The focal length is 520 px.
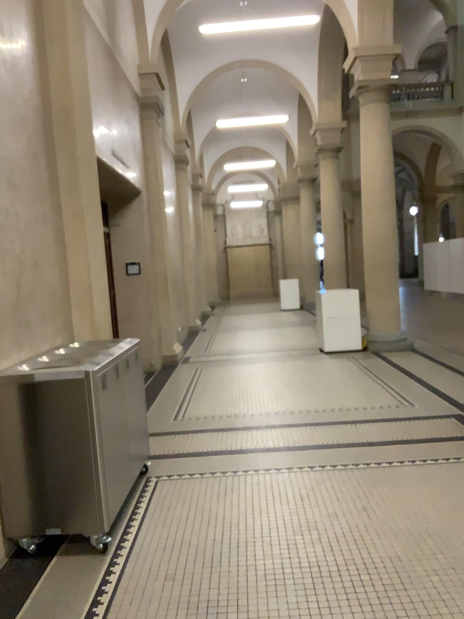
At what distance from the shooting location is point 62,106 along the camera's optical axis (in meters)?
4.13

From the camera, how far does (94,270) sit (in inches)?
171

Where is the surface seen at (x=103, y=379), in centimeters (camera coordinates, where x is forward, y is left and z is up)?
(298, 74, -41)

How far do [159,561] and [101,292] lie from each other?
2367 millimetres

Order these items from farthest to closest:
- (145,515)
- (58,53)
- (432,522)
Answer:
(58,53) > (145,515) > (432,522)

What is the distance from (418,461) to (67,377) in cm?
250

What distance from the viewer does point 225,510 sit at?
125 inches

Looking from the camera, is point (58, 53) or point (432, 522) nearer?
point (432, 522)

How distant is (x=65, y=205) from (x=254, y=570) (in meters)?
2.97

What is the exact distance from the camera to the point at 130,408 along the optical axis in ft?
11.3

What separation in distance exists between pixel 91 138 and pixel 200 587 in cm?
363

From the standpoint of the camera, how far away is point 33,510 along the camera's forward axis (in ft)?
9.28

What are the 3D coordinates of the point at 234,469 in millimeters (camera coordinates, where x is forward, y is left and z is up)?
(3793, -11, -1179)

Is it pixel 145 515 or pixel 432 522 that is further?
pixel 145 515

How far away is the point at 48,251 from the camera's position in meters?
3.71

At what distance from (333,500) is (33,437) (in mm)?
1802

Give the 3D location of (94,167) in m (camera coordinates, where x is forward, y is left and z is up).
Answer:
(4.52, 1.21, 1.23)

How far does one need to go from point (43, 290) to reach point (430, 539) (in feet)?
9.26

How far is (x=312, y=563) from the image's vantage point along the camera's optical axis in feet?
8.41

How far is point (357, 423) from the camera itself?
4488 mm

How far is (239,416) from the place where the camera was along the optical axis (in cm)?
492

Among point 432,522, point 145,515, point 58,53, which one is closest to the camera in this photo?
point 432,522
